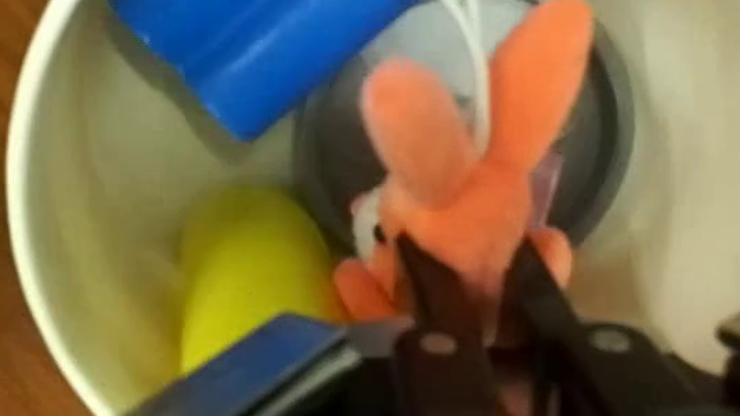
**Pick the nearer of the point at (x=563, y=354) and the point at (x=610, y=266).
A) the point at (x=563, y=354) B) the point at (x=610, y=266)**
A)

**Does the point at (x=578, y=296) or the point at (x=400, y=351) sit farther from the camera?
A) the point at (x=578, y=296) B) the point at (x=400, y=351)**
A)

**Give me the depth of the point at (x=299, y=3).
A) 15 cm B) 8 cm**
A)

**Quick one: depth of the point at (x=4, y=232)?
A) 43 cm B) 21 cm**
B)

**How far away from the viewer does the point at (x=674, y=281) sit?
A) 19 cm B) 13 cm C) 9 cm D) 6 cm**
A)

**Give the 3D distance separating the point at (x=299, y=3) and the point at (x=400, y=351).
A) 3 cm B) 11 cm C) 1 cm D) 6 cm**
D)

